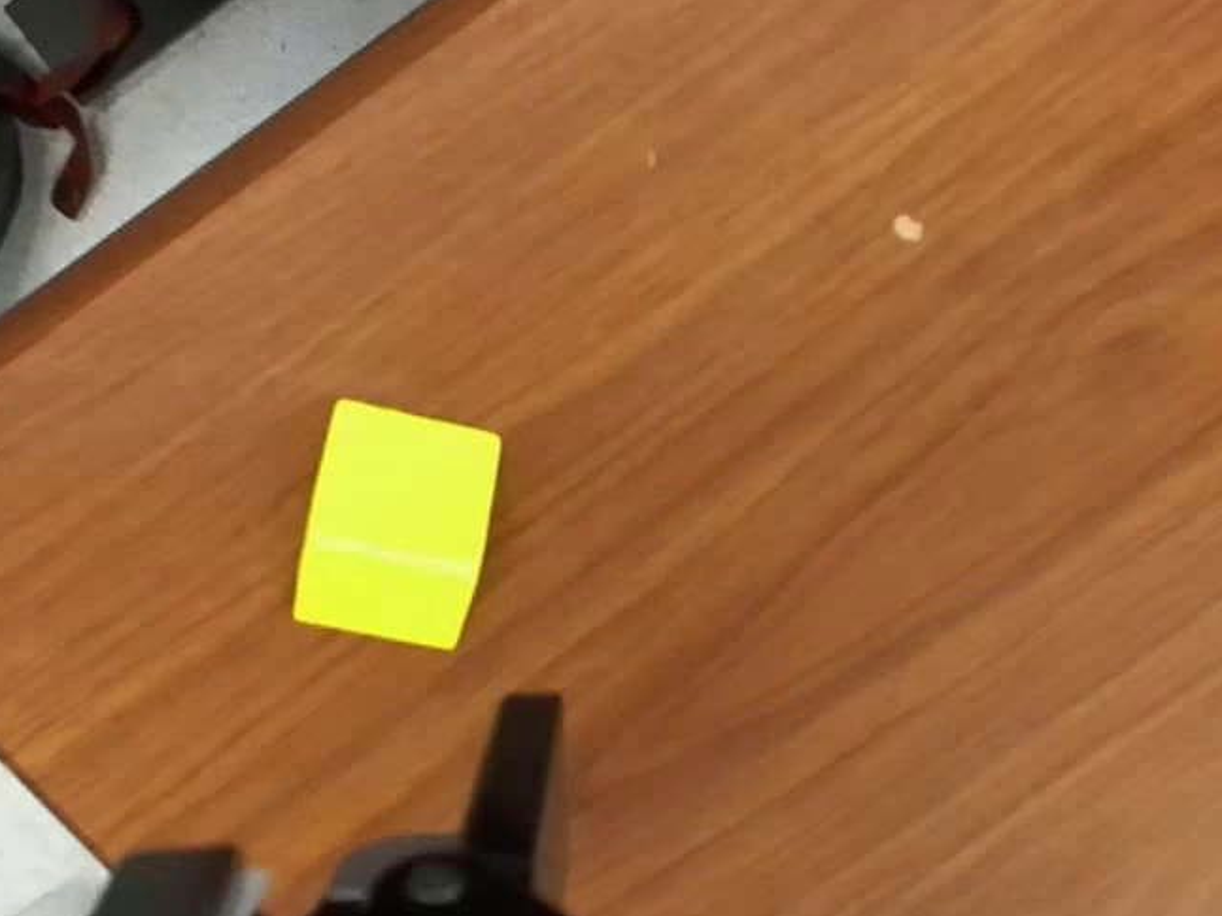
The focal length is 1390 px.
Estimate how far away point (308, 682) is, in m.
0.256
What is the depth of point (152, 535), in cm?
24.5
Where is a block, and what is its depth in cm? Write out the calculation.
Location: (399, 524)
Endpoints: (376, 639), (419, 417)
Apparent size = sqrt((419 - 376)^2 + (639 - 417)^2) = 226 px
Physical size: about 4.1 cm
Depth = focal length * physical size / apparent size = 1390 * 4.1 / 226 = 25.2 cm
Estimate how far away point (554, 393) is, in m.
0.250
